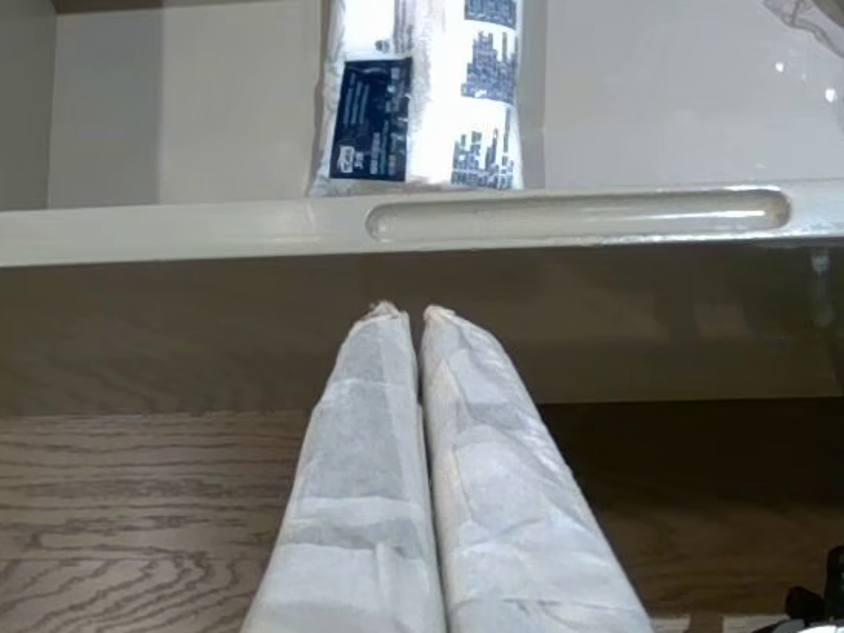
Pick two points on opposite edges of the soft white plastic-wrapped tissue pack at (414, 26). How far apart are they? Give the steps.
True span: about 9.7 cm
Endpoints: (332, 23), (521, 31)
Apparent span = sqrt((521 - 332)^2 + (31 - 23)^2) = 189 px
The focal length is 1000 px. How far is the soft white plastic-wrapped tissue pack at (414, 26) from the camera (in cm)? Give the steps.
Depth = focal length * true span / apparent span = 1000 * 9.7 / 189 = 51.3 cm
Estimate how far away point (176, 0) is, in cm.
56.2
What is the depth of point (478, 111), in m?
0.482
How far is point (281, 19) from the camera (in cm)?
55.2
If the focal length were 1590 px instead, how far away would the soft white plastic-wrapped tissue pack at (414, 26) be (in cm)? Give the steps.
Depth = focal length * true span / apparent span = 1590 * 9.7 / 189 = 81.6 cm
